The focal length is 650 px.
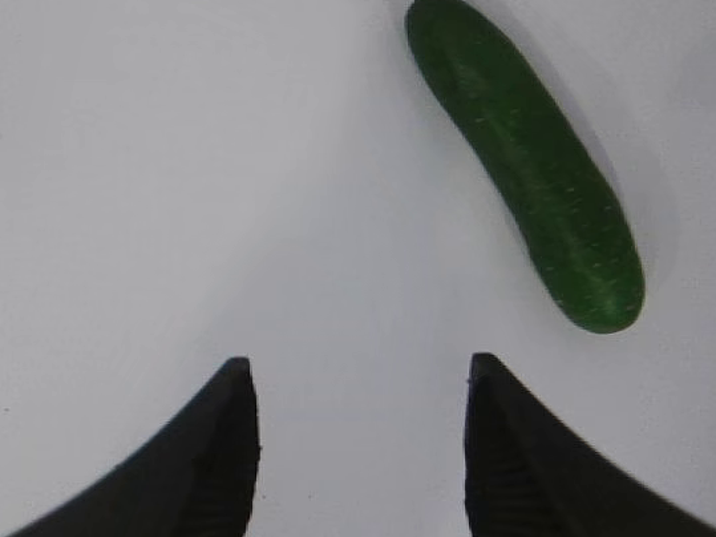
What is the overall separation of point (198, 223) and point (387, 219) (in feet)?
0.292

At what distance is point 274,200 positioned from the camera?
309 millimetres

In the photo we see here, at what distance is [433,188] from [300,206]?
6.6 centimetres

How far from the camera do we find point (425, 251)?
0.317m

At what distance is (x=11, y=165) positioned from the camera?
0.969 ft

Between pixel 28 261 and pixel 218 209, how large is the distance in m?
0.086

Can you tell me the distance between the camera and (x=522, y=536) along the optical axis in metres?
0.089

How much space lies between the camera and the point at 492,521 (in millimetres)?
105

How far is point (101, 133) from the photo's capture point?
30.1cm

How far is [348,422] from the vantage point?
31.1 centimetres

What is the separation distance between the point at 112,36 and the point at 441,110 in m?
0.157

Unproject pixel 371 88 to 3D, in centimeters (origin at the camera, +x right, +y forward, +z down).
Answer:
(0.6, 31.5, -8.7)

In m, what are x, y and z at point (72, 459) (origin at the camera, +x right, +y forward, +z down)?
(-0.128, 0.296, 0.085)

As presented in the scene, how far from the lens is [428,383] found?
31.6 centimetres
